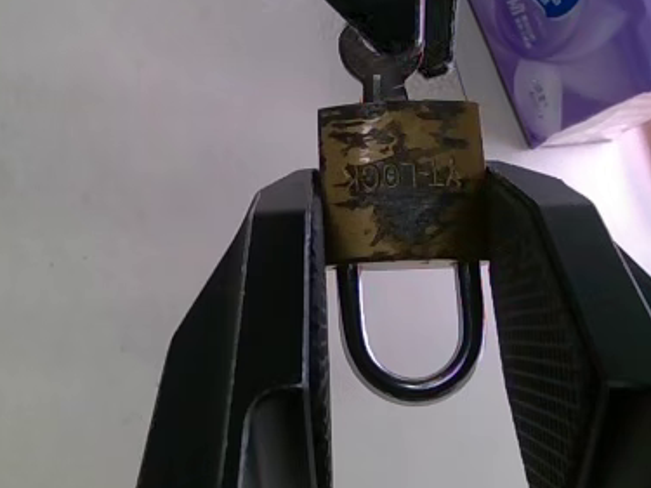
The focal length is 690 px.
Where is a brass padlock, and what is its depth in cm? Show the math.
Position in the image: (400, 160)
Edge pixels: (324, 184), (483, 180)
Size in pixels = √((483 - 324)² + (184 - 180)²) = 159 px
Physical size ≈ 2.3 cm
Distance = focal length · physical size / size in pixels = 690 · 2.3 / 159 = 10.0 cm
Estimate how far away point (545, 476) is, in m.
0.070
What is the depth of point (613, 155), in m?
0.345
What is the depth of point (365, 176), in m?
0.096
